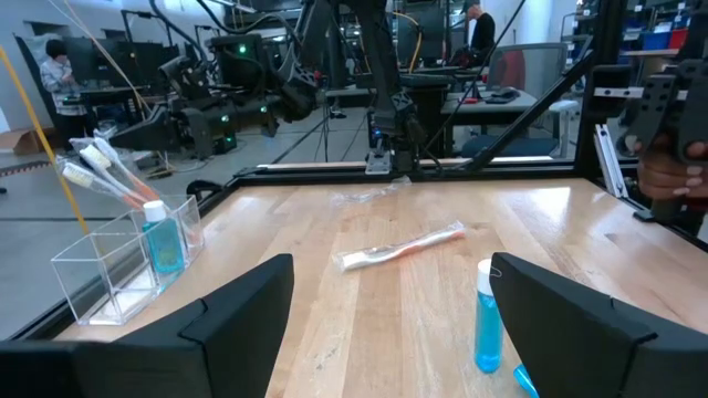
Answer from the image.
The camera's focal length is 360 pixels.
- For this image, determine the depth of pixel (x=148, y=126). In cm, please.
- 43 centimetres.
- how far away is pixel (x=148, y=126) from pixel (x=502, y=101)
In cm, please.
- 124 centimetres.
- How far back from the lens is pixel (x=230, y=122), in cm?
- 47 centimetres.
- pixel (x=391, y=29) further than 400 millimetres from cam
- Yes.
